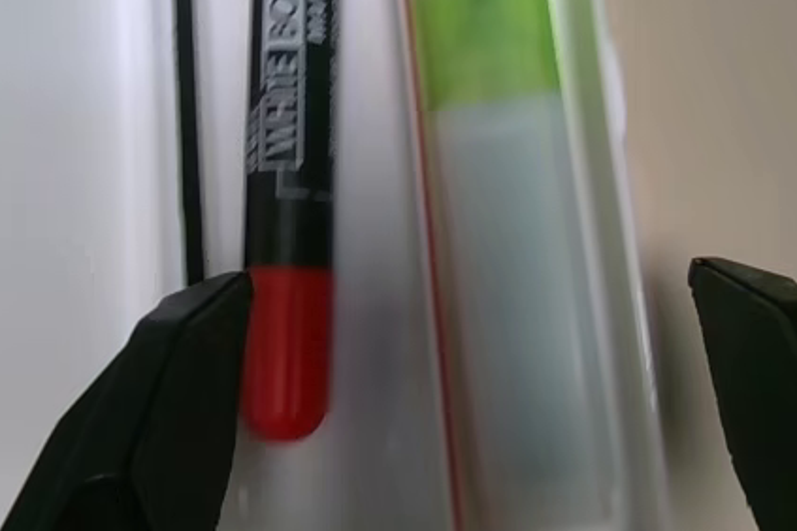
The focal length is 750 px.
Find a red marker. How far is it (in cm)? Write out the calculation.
Location: (291, 187)
Edges: (245, 131), (332, 132)
Apparent span = √((332 - 245)² + (132 - 131)²) = 87 px
Real span ≈ 1.7 cm
Distance = focal length · real span / apparent span = 750 · 1.7 / 87 = 14.7 cm
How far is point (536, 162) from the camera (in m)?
0.141
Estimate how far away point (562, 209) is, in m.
0.143
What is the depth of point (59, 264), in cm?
13.2
